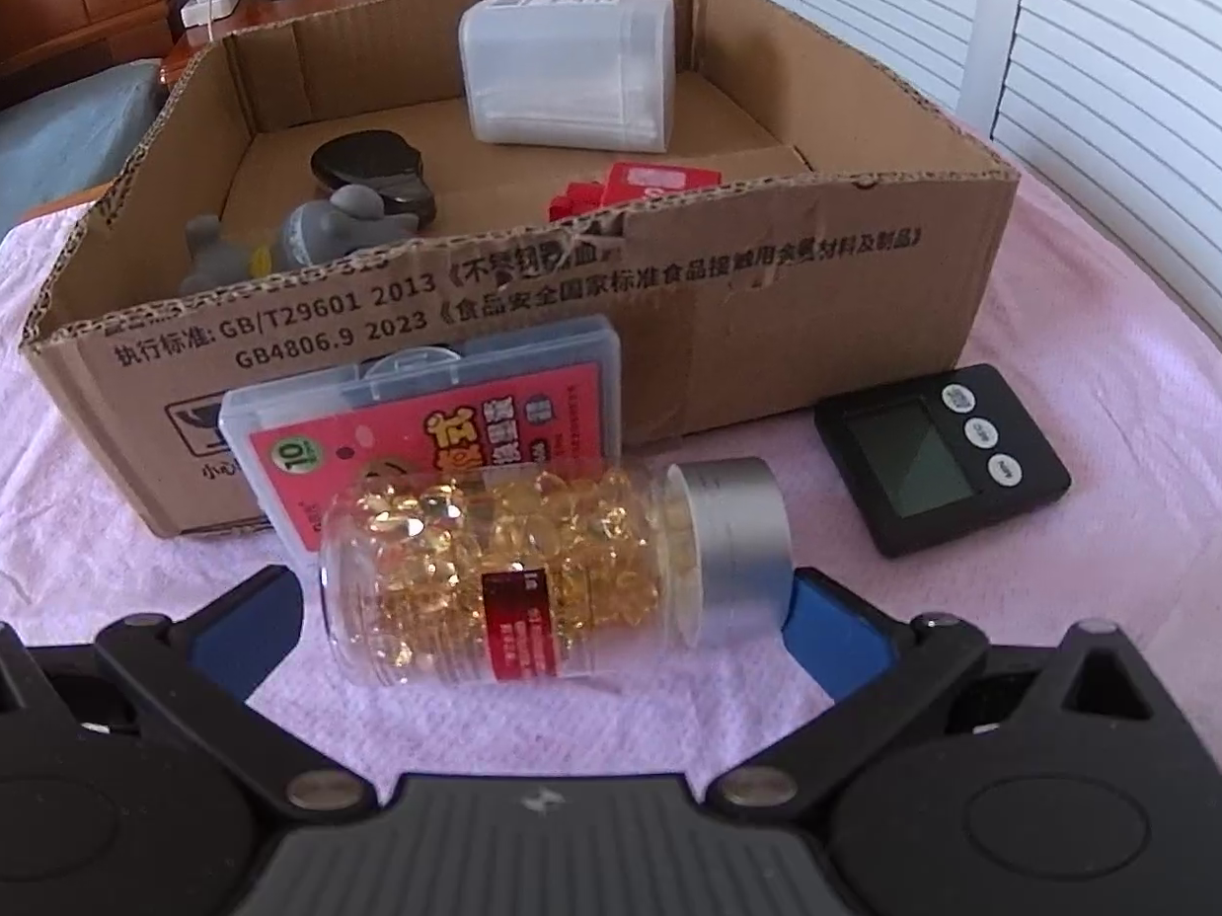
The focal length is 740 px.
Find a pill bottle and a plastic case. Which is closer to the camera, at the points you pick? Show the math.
Pill bottle: at (585, 566), depth ≈ 12.8 cm
Plastic case: at (579, 71), depth ≈ 26.5 cm
Comparison: 12.8 < 26.5
Answer: pill bottle
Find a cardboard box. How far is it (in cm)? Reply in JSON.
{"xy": [837, 263], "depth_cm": 16.4}
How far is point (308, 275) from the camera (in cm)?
14.1
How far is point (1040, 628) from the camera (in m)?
0.149
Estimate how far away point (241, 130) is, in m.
0.326
